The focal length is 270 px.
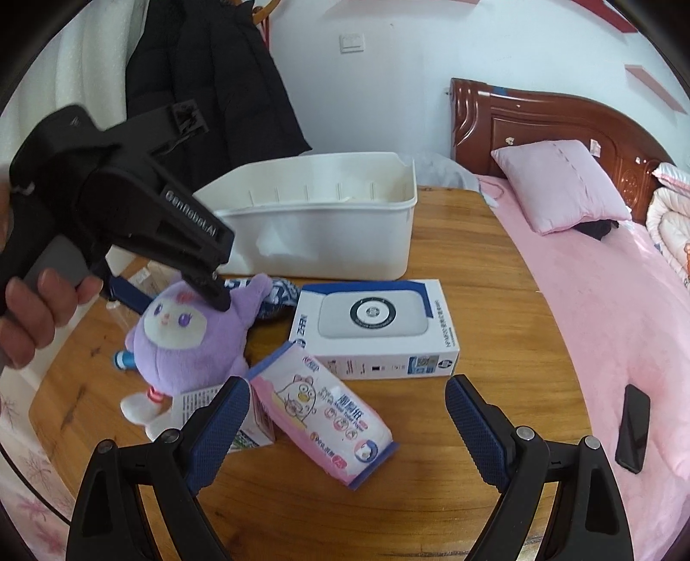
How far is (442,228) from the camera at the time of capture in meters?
0.342

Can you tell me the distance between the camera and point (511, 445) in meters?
0.062

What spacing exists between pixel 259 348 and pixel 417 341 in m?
0.128

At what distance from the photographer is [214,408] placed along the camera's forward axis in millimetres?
82

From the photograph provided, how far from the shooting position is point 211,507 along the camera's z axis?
0.382 ft

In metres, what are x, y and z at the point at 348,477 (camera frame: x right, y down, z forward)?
(-0.001, 0.089, 0.119)

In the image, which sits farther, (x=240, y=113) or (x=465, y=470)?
(x=240, y=113)

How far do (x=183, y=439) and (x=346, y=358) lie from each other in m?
0.114

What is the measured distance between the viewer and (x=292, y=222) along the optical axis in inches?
8.80

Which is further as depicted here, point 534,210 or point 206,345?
point 534,210

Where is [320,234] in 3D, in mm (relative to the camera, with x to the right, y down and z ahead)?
(-25, -64, 229)

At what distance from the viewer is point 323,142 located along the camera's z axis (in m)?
0.907

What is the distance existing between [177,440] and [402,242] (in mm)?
214

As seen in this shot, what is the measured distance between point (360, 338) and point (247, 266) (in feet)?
0.562

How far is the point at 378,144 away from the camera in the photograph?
2.894 ft

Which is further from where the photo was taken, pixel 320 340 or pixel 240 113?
pixel 240 113

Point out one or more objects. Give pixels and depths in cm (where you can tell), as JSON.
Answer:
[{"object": "pink bed", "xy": [604, 302]}, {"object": "pink tissue pack", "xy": [324, 409], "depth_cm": 13.7}, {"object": "white HP box", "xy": [375, 327], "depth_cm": 17.8}, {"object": "phone", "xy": [631, 427]}]

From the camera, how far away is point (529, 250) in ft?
1.560
